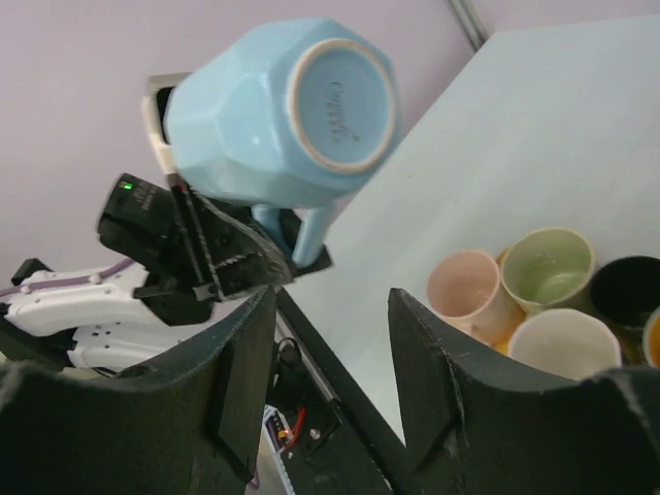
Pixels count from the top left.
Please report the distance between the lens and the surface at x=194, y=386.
6.6 centimetres
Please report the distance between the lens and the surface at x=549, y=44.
70.9 centimetres
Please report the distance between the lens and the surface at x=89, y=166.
67.1 centimetres
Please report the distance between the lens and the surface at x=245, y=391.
9.9 centimetres
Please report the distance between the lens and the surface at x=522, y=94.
68.3 centimetres
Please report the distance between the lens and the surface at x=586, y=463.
3.8 centimetres
